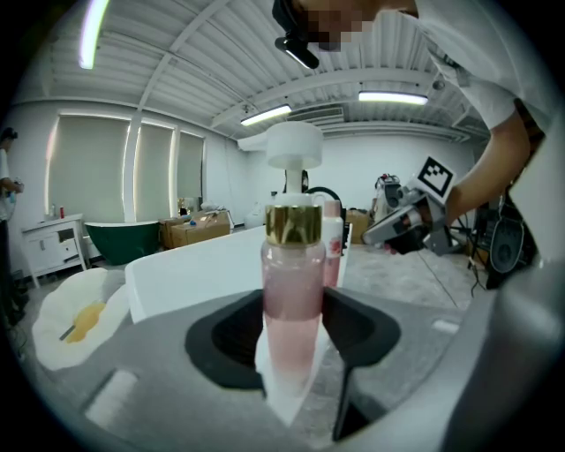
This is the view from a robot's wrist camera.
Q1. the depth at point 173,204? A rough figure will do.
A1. 7 feet

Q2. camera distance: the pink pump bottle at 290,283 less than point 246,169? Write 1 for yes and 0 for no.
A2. 1

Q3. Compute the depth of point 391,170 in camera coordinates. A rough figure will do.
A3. 8 feet

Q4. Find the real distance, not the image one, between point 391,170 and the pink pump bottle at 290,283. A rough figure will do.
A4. 12 feet

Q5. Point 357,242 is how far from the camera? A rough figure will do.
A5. 7 feet

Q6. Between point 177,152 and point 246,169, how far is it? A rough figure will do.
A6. 7 feet

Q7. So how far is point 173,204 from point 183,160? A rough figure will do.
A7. 3 feet

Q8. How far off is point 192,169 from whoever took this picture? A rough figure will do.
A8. 8 feet

